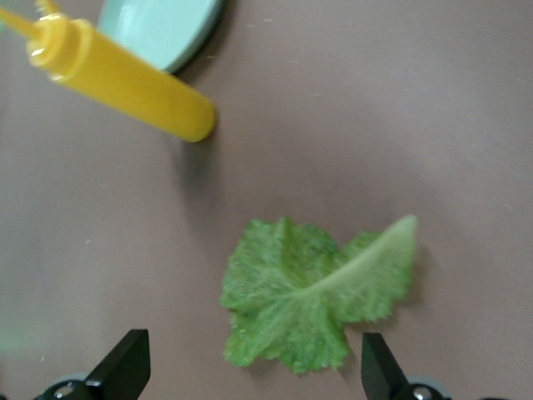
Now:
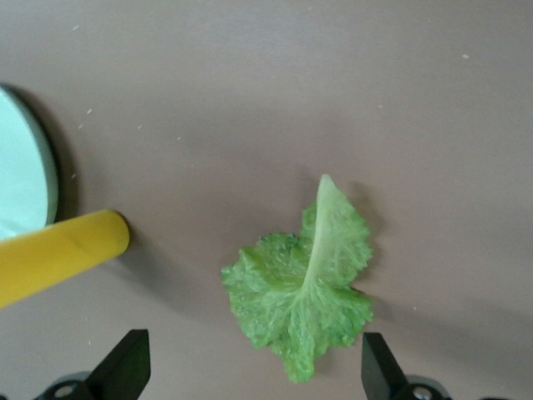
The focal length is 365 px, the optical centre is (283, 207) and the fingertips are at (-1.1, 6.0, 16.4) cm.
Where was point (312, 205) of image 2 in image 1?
[374, 234]
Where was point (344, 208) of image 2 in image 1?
[403, 258]
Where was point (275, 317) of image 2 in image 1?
[259, 294]
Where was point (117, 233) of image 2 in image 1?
[201, 124]
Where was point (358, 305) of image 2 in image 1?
[336, 347]
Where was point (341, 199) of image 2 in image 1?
[407, 247]
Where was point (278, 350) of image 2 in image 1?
[234, 322]
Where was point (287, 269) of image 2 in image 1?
[305, 265]
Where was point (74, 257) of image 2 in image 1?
[159, 111]
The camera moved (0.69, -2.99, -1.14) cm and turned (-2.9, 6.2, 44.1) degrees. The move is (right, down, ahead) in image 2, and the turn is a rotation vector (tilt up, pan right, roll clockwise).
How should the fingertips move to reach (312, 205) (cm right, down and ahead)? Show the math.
Same point in image 1: (374, 234)
Lens distortion: small
With the camera's turn undone = (374, 234) rotated by (2.9, -6.2, -44.1) degrees = (323, 162)
Parallax in y = 162 - 205 = -43 px
Pixels from centre = 162 - 207 = -45 px
Depth = (focal length × move down - pixels from centre × move ahead) / parallax = (365 × (-2.99) - (-45) × (-1.14)) / (-43) = (-1091.35 - 51.3) / (-43) = -1142.65 / (-43) = 26.6 cm
Right of the camera = (x - centre x) × depth / focal length = (312 - 283) × 26.6 / 365 = 2.1 cm
Down from the camera = (y - centre y) × depth / focal length = (205 - 207) × 26.6 / 365 = -0.1 cm
Offset = (right, down, depth) - fingertips = (2.1, -0.1, 26.6) - (-1.1, 6.0, 16.4) = (3.2, -6.1, 10.2) cm
Would the fingertips close on that exact spot? no
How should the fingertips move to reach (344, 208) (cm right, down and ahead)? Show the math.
Same point in image 1: (403, 258)
Lens distortion: small
With the camera's turn undone = (403, 258) rotated by (2.9, -6.2, -44.1) degrees = (359, 159)
Parallax in y = 159 - 208 = -49 px
Pixels from centre = 159 - 207 = -48 px
Depth = (focal length × move down - pixels from centre × move ahead) / parallax = (365 × (-2.99) - (-48) × (-1.14)) / (-49) = (-1091.35 - 54.72) / (-49) = -1146.07 / (-49) = 23.4 cm
Right of the camera = (x - centre x) × depth / focal length = (344 - 283) × 23.4 / 365 = 3.9 cm
Down from the camera = (y - centre y) × depth / focal length = (208 - 207) × 23.4 / 365 = 0.1 cm
Offset = (right, down, depth) - fingertips = (3.9, 0.1, 23.4) - (-1.1, 6.0, 16.4) = (5.0, -5.9, 7.0) cm
Would the fingertips close on that exact spot? no
